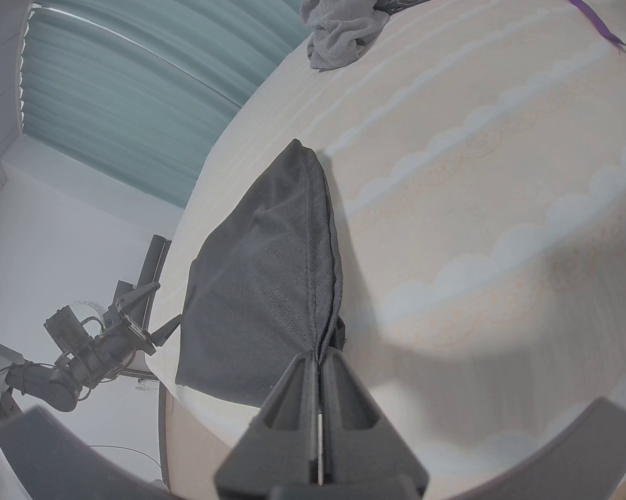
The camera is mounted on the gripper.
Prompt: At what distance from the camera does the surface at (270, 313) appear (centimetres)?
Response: Approximately 13.3cm.

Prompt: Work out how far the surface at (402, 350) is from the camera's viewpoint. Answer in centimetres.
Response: The depth is 8.4cm.

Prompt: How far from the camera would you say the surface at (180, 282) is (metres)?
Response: It's about 0.471m away.

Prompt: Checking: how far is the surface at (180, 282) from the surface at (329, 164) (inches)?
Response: They're about 19.5in apart.

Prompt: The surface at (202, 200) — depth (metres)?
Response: It's about 0.620m away.

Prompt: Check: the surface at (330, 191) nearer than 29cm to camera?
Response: Yep

